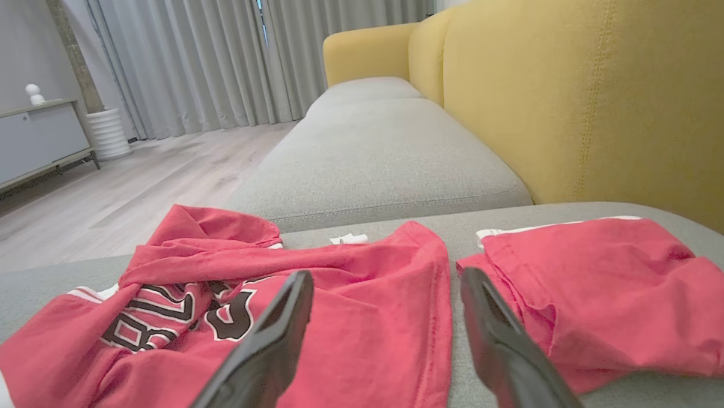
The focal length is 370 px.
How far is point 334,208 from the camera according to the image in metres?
0.602

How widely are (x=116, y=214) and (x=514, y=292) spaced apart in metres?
2.025

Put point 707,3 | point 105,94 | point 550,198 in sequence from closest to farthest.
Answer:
point 707,3, point 550,198, point 105,94

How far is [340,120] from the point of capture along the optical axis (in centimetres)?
117.7

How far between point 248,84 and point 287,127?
0.635 metres

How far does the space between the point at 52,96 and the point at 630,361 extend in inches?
147.67

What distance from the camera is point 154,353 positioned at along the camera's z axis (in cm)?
21.4

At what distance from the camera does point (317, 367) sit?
8.09 inches

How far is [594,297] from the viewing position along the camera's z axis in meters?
0.209

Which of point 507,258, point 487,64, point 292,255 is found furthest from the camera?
point 487,64

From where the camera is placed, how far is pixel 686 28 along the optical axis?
1.462 ft

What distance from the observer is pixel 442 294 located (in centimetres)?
26.2

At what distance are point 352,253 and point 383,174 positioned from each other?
0.371 m

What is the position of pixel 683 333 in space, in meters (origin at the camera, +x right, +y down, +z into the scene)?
(0.172, 0.068, 0.177)

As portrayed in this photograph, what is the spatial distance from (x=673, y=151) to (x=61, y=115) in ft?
10.466

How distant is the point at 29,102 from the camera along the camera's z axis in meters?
2.694

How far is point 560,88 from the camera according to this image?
21.77 inches

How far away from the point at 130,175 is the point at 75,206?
0.526 meters

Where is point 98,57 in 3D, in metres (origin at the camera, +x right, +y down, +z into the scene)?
(-2.330, -1.289, 3.494)

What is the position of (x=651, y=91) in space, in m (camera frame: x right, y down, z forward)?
(0.379, -0.148, 0.474)

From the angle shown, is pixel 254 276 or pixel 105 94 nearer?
pixel 254 276

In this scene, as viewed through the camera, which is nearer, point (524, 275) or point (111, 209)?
point (524, 275)

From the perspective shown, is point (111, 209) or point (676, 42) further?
point (111, 209)
